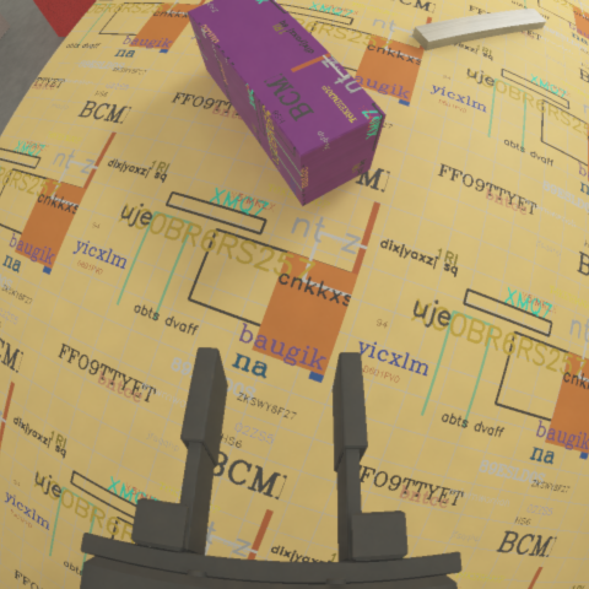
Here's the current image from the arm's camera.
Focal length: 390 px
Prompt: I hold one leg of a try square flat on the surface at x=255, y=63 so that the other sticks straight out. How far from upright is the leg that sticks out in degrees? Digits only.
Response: 0

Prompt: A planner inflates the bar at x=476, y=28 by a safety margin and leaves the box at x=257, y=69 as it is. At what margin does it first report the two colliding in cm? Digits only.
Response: 11.5

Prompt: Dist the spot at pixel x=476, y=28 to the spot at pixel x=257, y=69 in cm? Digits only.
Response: 22.3

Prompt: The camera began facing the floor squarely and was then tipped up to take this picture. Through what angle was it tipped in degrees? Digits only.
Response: 10

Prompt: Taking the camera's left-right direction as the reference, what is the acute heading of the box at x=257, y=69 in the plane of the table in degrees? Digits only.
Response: 59

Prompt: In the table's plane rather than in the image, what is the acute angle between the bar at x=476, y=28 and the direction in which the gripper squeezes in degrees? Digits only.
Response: 27

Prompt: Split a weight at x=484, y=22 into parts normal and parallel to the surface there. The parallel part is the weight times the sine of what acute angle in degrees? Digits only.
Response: 1

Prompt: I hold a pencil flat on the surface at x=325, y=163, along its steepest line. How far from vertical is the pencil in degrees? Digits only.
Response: 0

